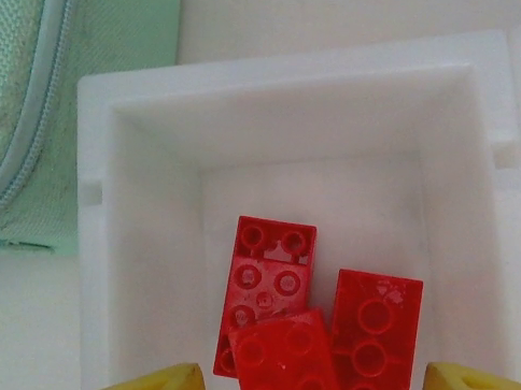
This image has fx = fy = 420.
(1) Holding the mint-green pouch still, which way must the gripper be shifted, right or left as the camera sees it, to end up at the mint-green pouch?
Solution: left
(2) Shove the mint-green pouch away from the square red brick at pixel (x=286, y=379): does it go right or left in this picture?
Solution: left
